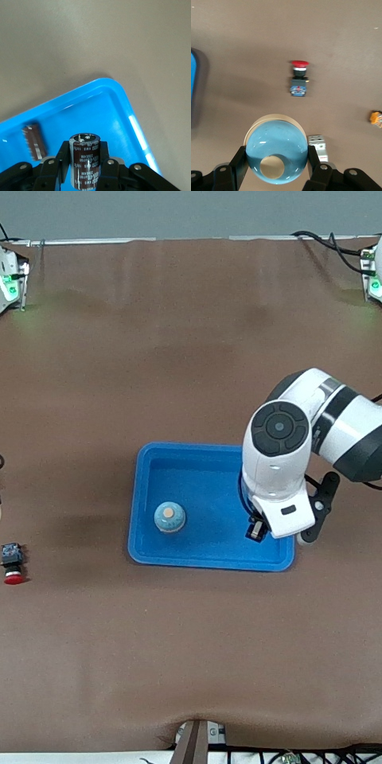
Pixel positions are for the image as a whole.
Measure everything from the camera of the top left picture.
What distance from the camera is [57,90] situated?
0.281 meters

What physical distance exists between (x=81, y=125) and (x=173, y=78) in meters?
0.186

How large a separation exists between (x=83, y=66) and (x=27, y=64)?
0.102 meters

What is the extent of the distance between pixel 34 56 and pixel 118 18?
16.4cm

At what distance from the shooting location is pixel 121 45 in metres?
0.276

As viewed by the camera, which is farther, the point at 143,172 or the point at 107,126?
the point at 107,126

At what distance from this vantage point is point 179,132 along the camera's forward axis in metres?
0.285

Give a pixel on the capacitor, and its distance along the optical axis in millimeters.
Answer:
[84, 162], 135 millimeters

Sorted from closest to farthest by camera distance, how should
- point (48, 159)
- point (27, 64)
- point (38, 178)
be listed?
point (38, 178) < point (48, 159) < point (27, 64)

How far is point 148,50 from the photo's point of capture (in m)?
0.276

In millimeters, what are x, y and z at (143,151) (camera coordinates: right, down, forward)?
(81, 94, 257)

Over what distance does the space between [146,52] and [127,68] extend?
4.4 cm

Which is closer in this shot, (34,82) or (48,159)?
(48,159)

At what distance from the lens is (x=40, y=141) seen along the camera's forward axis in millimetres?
263

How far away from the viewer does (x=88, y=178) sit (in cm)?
13.6

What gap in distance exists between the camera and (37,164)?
0.944ft

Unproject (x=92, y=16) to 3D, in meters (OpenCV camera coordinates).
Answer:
(-0.006, -0.140, 0.273)

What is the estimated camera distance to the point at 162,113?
11.15 inches
